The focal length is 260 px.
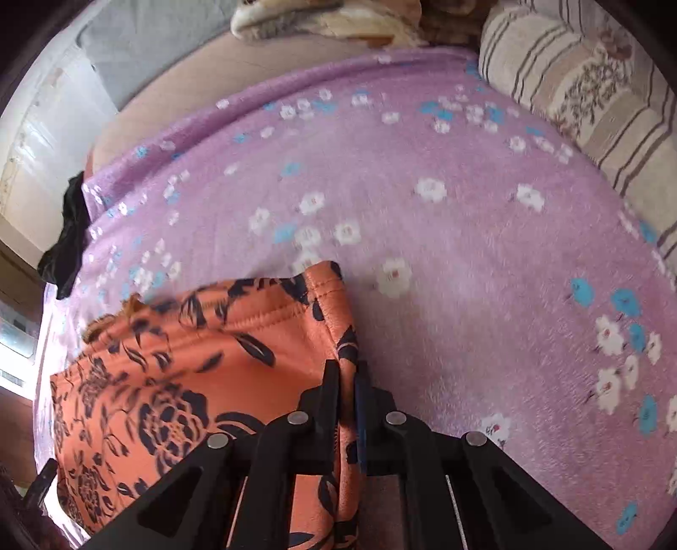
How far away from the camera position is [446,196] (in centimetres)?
15.3

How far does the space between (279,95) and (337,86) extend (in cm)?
8.0

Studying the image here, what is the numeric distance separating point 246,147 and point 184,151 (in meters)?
0.15

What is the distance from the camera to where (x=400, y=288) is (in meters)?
0.14

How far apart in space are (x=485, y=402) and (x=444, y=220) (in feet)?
0.35

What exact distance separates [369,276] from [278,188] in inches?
4.85

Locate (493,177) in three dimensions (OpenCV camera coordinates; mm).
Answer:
(110, -82, 148)

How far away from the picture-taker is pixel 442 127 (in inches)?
7.40

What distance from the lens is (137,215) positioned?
0.32m

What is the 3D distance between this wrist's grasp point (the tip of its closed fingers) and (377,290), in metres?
0.04

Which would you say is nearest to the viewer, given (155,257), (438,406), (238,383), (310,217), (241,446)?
(241,446)

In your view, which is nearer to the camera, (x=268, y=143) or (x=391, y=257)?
(x=391, y=257)

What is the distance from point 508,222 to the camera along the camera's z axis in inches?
5.18

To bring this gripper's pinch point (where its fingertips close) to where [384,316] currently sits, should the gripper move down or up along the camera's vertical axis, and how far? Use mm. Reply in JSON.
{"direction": "up", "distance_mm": 25}

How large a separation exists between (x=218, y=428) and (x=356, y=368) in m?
0.09

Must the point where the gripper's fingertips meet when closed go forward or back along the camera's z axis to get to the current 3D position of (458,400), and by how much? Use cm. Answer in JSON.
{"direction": "back", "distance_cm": 2.4}

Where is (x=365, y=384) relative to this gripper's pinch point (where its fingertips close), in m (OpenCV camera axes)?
(0.009, -0.002, -0.033)

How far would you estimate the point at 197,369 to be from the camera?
0.15 m

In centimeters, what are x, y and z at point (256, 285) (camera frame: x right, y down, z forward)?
(-4.8, -0.5, 14.7)

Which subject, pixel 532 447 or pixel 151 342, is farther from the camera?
pixel 151 342

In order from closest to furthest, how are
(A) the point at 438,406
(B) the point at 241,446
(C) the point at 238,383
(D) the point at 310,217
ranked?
(B) the point at 241,446
(A) the point at 438,406
(C) the point at 238,383
(D) the point at 310,217

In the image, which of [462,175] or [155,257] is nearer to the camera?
[462,175]

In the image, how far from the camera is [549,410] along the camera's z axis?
0.281 ft

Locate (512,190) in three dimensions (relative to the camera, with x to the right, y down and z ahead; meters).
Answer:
(0.119, -0.071, 0.140)

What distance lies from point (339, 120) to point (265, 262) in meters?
0.18

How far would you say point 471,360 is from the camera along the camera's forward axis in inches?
4.31

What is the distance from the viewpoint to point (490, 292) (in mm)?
119
